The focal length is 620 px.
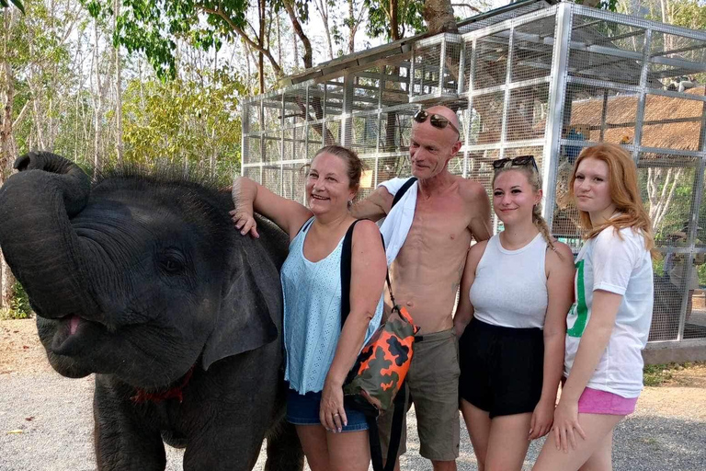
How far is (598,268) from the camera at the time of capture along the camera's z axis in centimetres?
247

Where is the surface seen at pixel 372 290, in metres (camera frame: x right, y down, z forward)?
(0.08, 0.21, 2.40)

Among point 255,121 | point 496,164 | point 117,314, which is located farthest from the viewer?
point 255,121

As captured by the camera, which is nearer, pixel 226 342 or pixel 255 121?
pixel 226 342

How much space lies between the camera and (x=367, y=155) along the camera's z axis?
9.58m

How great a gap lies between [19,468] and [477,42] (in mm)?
6481

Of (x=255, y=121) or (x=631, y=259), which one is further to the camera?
(x=255, y=121)

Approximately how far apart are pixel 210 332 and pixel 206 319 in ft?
0.19

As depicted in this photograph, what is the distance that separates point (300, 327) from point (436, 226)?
102 centimetres

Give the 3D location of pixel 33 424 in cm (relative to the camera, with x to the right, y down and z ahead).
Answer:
(-294, 174, 574)

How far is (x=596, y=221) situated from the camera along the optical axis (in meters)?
2.68

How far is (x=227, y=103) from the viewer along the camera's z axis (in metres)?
15.4

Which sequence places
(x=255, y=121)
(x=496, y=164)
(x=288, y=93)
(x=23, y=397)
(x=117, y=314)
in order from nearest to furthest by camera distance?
1. (x=117, y=314)
2. (x=496, y=164)
3. (x=23, y=397)
4. (x=288, y=93)
5. (x=255, y=121)

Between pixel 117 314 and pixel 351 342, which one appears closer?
pixel 117 314

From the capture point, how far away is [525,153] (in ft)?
23.2

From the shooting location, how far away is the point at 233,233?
2.56 m

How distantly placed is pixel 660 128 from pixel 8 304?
11.8 metres

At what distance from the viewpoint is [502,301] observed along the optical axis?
109 inches

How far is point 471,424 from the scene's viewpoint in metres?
2.96

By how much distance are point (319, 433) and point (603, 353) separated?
3.95 ft

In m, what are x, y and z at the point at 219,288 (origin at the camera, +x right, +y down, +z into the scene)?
(-0.51, 0.20, 2.37)

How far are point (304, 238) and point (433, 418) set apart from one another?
118cm

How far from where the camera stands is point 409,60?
9.12 metres
